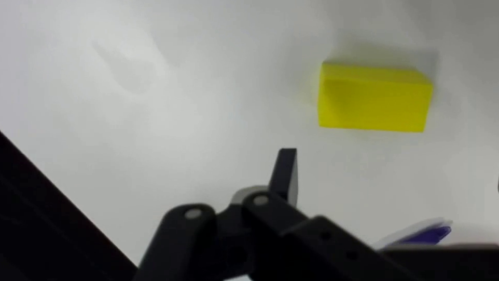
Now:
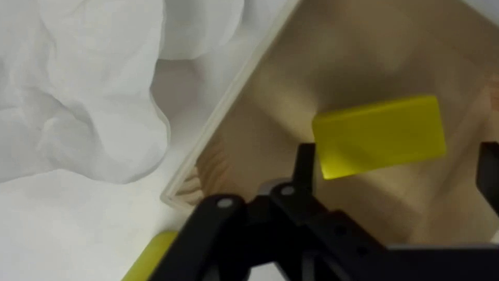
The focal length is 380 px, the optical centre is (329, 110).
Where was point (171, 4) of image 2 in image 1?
out of view
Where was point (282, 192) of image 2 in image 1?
on the gripper
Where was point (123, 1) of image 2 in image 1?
out of view
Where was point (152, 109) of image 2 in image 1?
out of view
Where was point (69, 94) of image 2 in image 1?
out of view
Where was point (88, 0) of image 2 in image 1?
out of view
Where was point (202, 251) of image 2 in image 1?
on the gripper
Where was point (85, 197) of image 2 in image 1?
out of view
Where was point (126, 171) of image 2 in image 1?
out of view
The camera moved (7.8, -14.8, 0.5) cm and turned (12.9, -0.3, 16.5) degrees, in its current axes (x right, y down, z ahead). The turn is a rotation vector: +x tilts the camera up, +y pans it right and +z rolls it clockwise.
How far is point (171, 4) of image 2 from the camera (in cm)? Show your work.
Same point in image 1: out of view, so can't triangulate
Depth: about 18.3 cm
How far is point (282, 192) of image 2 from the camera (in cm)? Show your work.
Same point in image 1: it moves with the camera, so can't triangulate
Depth: about 11.8 cm
